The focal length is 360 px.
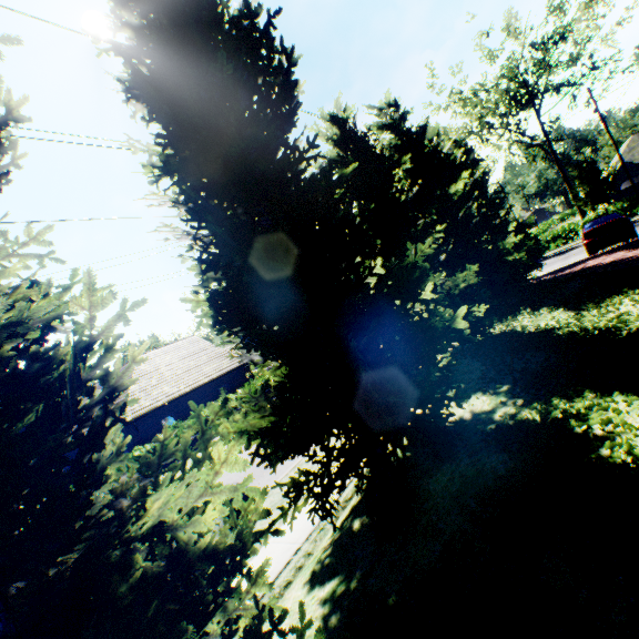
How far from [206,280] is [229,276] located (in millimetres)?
477

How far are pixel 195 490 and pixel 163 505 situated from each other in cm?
27

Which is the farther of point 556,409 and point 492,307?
point 492,307

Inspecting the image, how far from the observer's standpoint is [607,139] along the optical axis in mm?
72249

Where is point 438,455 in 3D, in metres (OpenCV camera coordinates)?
(2.30, 2.60, 6.82)

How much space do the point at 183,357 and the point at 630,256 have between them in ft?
94.9

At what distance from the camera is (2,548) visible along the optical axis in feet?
8.66

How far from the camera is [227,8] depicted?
6.71 meters

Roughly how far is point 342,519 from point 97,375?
18.9ft

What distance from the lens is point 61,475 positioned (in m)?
2.65

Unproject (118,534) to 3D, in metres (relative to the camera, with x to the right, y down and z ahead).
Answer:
(-1.75, 1.86, 3.12)

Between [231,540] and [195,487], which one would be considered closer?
[195,487]

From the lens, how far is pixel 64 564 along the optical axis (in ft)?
12.1

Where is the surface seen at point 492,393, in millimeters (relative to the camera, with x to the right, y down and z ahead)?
(3824, 1624, 7841)

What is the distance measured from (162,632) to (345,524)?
5.41 m

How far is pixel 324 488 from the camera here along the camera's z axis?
6.21 m

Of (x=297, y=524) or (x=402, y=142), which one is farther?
(x=402, y=142)

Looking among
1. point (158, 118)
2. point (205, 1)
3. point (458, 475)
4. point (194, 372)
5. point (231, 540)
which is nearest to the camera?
point (231, 540)

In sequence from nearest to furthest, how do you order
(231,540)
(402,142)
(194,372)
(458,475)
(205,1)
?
1. (231,540)
2. (458,475)
3. (205,1)
4. (402,142)
5. (194,372)

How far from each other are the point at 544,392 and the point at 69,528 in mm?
7185

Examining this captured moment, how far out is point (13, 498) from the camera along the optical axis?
102 inches

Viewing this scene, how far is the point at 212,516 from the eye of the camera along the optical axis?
10.3 ft

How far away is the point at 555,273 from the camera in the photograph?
15.2m
